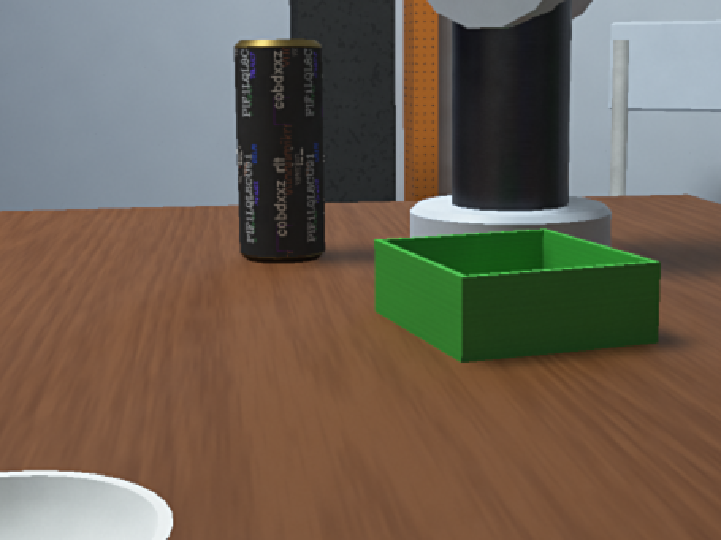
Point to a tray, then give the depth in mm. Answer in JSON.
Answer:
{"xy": [518, 298], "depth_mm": 494}

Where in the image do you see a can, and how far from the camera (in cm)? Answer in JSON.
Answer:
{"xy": [279, 149], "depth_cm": 71.3}

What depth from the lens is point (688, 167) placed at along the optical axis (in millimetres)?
2505

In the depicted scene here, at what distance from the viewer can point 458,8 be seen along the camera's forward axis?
0.667 meters

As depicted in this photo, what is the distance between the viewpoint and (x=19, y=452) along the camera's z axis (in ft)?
1.274

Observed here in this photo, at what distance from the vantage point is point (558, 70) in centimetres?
68.6

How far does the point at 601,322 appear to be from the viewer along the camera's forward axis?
0.509 metres

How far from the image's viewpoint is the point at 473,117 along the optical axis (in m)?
0.693
